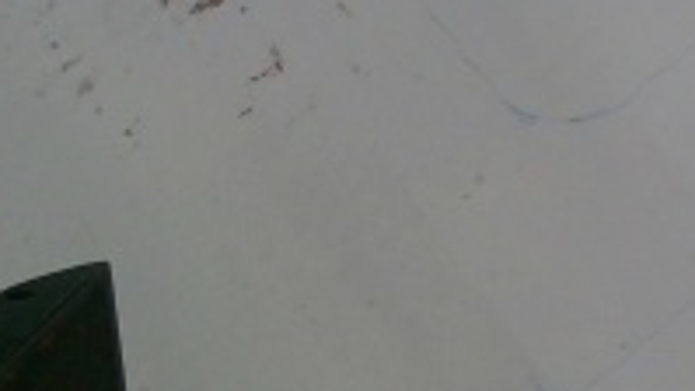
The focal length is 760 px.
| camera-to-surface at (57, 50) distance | 28.2 cm |
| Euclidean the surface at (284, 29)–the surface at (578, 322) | 14.7 cm |
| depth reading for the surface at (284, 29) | 28.0 cm |
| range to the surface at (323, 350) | 25.9 cm |
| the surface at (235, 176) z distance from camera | 27.1 cm |
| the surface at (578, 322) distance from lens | 25.6 cm |
